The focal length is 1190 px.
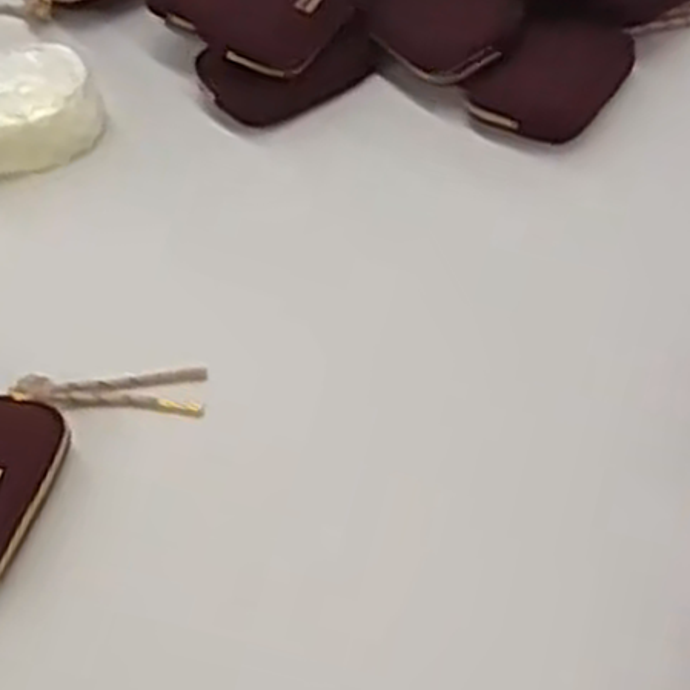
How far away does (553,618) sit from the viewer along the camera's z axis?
1.860 ft

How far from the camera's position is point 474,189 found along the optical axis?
0.741 m

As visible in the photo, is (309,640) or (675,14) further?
(675,14)

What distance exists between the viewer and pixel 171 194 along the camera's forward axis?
76.9 cm

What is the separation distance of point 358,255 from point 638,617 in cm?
27.5

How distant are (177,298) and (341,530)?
0.175 meters

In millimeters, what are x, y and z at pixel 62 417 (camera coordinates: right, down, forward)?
(-145, 37, 636)

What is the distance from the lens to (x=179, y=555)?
0.617m

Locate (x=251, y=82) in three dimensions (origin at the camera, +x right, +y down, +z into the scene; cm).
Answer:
(-6.3, -17.9, 81.0)

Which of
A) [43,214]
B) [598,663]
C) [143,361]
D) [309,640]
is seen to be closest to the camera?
[598,663]

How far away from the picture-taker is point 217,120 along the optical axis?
818 mm

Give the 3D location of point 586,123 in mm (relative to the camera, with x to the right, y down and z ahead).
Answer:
(156, -144, 757)

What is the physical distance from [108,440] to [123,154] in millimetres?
248

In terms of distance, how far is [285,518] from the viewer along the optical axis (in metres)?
0.621

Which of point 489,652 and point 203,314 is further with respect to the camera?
point 203,314

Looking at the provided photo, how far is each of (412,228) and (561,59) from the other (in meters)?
0.165

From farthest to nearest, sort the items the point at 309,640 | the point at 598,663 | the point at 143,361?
the point at 143,361 > the point at 309,640 > the point at 598,663

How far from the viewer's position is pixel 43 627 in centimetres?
60.0

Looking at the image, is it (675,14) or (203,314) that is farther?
(675,14)

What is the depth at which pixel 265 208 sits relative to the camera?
0.752 m

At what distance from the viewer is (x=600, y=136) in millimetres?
749

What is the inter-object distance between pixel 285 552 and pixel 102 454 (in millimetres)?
107

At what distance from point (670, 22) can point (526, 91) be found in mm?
141
